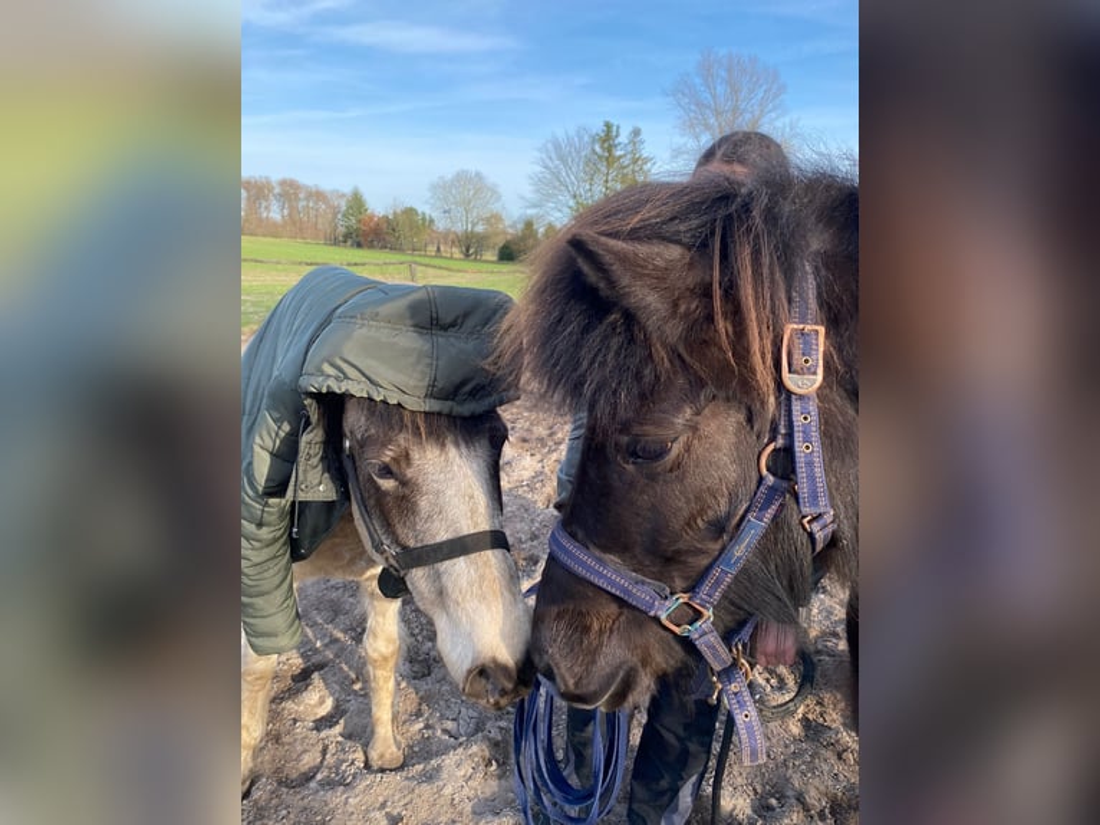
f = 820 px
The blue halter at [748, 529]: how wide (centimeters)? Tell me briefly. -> About 24.1 cm across.
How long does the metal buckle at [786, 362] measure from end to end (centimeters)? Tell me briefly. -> About 6.0 cm, I think.
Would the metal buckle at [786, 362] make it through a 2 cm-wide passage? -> No
